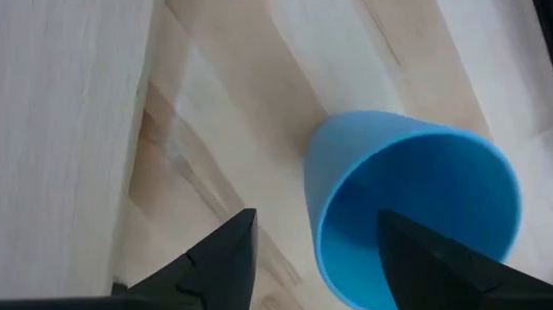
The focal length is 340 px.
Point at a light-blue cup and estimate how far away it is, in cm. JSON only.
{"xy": [406, 165], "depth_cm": 20.0}
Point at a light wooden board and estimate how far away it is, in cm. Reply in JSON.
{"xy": [55, 32], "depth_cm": 13.9}
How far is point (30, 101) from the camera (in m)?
0.145
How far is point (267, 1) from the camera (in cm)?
18.4
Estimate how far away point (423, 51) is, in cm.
20.3
